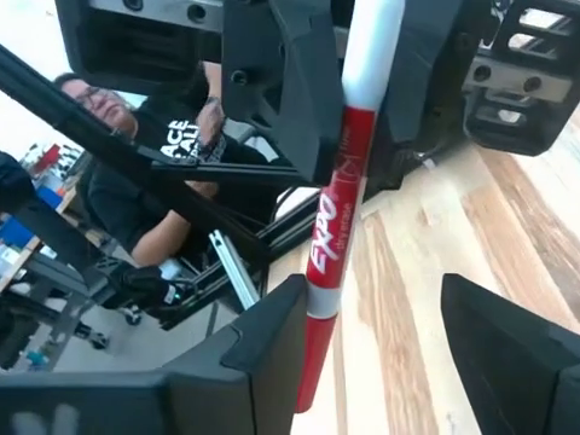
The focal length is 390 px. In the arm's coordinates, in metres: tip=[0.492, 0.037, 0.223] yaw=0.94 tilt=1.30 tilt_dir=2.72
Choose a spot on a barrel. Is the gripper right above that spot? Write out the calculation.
Barrel: pixel (338, 192)
Going straight down, the gripper lands at: (375, 285)
Gap right in the picture ≈ 0.008 m, ignoring height (the point only appears left of the landing spot because of the viewpoint)
Gap up in the picture ≈ 0.007 m
Picture right, in the arm's axes = (cos(yaw), sin(yaw)) = (cos(0.94), sin(0.94)) = (0.590, 0.808)
Picture up, in the arm's axes = (-sin(yaw), cos(yaw)) = (-0.808, 0.590)
Move = gap right * picture right + gap up * picture up = 0.008 * (0.590, 0.808) + 0.007 * (-0.808, 0.590) = (-0.001, 0.011) m
Goal = tip + move = (0.492, 0.037) + (-0.001, 0.011) = (0.491, 0.048) m
Length of the move = sqrt((-0.001)^2 + 0.011^2) = 0.011 m
Lined up (within 0.02 m)? 0.011 < 0.02, so yes
